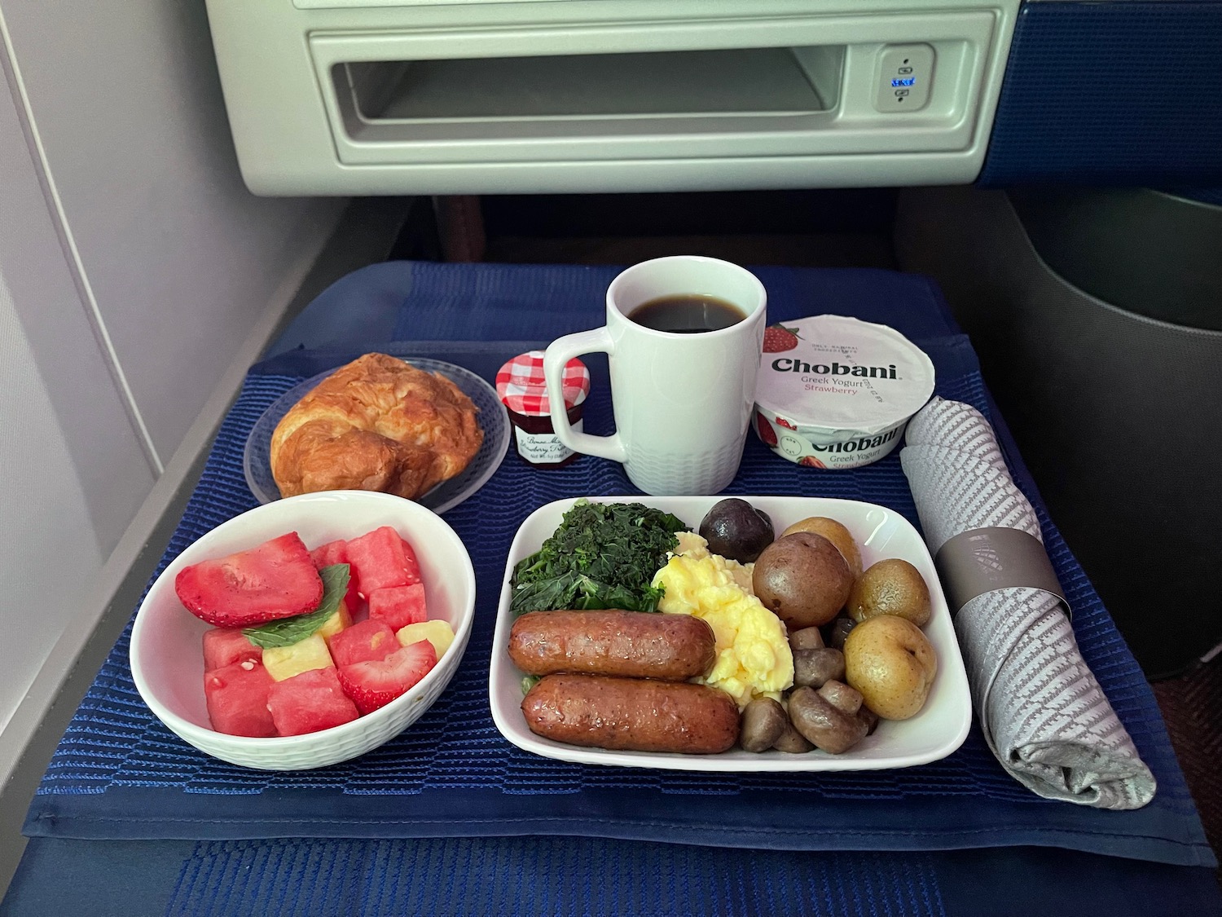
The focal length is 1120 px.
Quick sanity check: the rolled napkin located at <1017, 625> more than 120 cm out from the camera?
Nope
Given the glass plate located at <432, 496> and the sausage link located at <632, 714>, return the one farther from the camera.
The glass plate
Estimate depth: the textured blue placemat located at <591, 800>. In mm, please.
445 mm
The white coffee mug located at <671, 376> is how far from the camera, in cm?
50.8 cm
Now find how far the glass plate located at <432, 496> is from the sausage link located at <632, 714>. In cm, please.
19.3 cm
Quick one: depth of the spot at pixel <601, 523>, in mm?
495 mm
